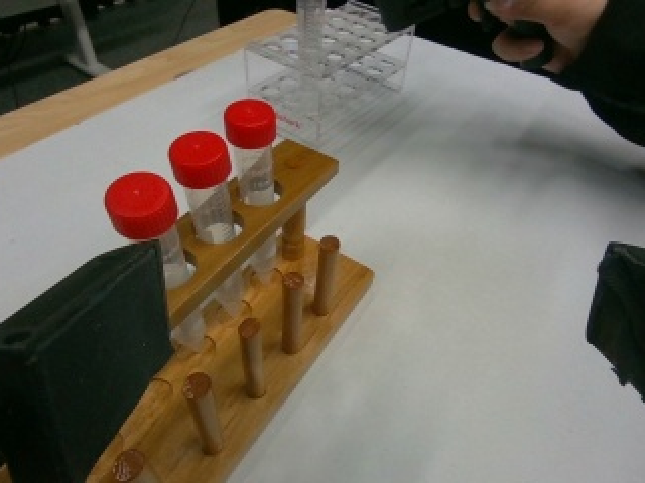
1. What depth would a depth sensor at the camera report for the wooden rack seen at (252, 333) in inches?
6.9 inches.
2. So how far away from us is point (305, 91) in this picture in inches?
14.4 inches.
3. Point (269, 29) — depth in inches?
24.3 inches.
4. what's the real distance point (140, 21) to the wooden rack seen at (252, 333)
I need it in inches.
91.7 inches.
